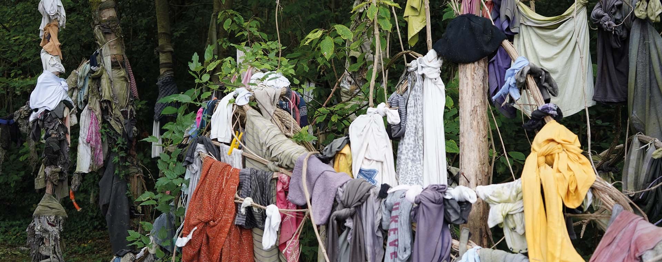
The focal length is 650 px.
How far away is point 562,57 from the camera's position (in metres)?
4.42

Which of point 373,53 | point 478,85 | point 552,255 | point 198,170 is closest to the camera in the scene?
point 552,255

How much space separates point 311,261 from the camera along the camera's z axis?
17.3ft

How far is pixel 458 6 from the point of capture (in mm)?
4406

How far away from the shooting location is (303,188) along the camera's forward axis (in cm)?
386

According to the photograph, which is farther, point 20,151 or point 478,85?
point 20,151

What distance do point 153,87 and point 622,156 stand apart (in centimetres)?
652

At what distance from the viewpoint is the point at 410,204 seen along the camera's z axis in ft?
10.9

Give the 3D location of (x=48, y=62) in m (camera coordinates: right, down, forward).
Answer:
(-2.99, -0.73, 6.93)

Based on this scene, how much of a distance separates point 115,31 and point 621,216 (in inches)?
250

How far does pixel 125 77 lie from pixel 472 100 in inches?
197

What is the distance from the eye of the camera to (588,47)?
4402mm

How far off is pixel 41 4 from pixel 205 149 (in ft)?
11.8

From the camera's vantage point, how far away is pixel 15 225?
991 cm

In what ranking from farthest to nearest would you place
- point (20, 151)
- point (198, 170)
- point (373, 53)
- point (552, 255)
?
point (20, 151) → point (373, 53) → point (198, 170) → point (552, 255)

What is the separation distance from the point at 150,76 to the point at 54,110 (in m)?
2.62

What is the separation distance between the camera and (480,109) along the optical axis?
3828 millimetres

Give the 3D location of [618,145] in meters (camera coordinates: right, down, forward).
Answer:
(2.34, 0.12, 5.32)

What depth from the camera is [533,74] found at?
3469mm

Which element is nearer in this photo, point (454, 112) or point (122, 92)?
point (454, 112)

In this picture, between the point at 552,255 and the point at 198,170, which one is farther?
the point at 198,170

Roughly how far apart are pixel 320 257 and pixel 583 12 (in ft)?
7.86

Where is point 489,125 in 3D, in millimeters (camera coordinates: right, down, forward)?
(1047, -35, 4316)
